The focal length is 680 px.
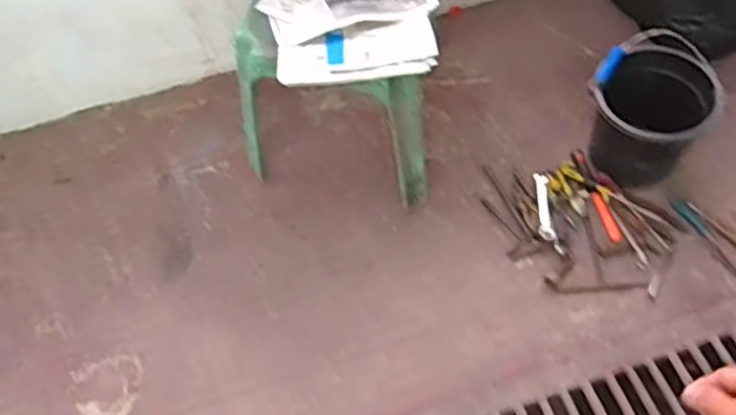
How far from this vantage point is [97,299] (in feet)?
5.106

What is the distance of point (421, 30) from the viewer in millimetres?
1361

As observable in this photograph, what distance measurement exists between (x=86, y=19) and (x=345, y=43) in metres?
0.747

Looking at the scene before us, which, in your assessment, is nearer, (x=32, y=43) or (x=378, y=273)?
(x=378, y=273)

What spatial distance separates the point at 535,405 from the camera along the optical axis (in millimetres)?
1379

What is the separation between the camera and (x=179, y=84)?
189.6 cm

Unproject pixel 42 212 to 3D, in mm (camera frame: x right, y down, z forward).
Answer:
(-809, 13, 1696)

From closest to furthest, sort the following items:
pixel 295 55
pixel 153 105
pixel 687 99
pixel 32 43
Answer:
1. pixel 295 55
2. pixel 687 99
3. pixel 32 43
4. pixel 153 105

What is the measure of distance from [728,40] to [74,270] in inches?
67.39

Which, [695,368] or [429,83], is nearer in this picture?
[695,368]

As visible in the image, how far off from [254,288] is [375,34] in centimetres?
62.5

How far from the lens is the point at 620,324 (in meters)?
1.449

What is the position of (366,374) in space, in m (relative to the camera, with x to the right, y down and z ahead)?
(-0.003, 0.346, 1.416)

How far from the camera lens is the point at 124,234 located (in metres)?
1.654

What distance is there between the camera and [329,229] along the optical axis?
63.80 inches

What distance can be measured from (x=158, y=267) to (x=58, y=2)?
26.99 inches

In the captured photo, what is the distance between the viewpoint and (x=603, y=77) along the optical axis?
1.497 metres

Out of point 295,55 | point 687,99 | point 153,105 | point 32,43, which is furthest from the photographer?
point 153,105

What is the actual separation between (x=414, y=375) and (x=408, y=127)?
0.511m

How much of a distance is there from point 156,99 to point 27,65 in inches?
12.83

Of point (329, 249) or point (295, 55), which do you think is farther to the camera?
point (329, 249)

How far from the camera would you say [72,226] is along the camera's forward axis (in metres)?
1.670

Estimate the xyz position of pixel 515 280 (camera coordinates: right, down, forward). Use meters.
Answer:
(0.326, 0.161, 1.505)
